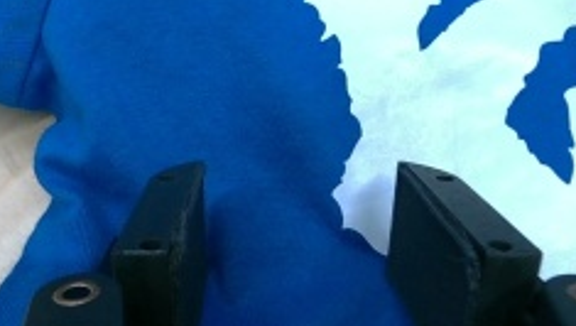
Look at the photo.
Which sits in front relative to the camera, pixel (57, 57) or pixel (128, 265)? pixel (128, 265)
Under 5.7 cm from the camera, the blue cloth @ (229, 69)? No
Quick one: depth of pixel (550, 263) (centimeters)? Number only. 10.1
Depth reading at pixel (121, 6) (centimeters)? Number only. 11.7
Estimate the camera's range to pixel (378, 234). In centimeters, please. Number only. 10.4
What's the distance between the blue cloth @ (229, 69) and pixel (121, 6) (centimeters)? Number only. 2.8
If I'm looking through this camera, how far away is pixel (170, 50) (centimeters)? Number only. 11.5
Distance of pixel (148, 106) from the lens (centimeters)? Number only. 10.8
